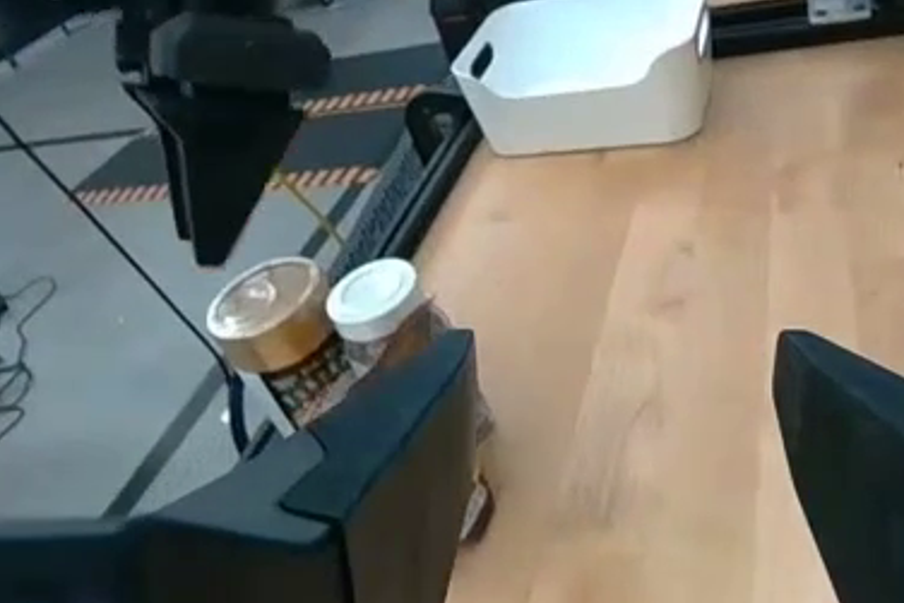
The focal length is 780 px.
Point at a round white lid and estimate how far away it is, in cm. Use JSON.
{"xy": [378, 294], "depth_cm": 35.9}
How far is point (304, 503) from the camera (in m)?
0.06
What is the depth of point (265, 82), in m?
0.27
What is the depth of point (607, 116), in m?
0.59
